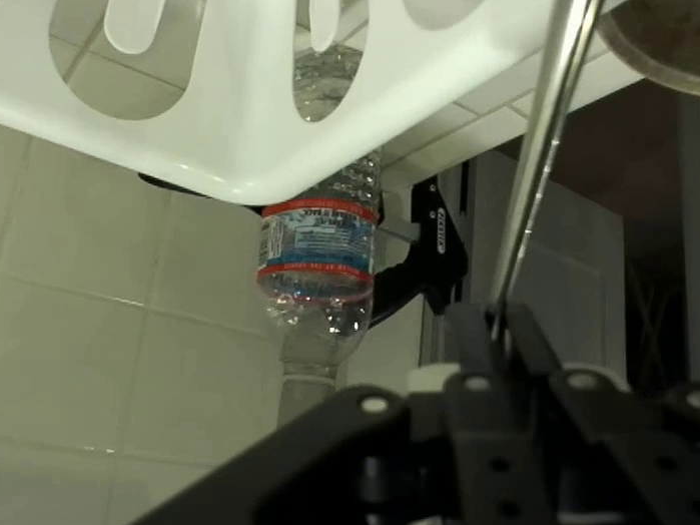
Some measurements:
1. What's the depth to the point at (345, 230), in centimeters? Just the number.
39.4
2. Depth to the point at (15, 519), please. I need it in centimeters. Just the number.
51.8
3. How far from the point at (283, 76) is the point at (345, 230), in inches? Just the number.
3.7
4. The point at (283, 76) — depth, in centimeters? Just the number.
33.8
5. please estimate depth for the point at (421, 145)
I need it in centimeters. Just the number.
52.6
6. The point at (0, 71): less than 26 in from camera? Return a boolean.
True
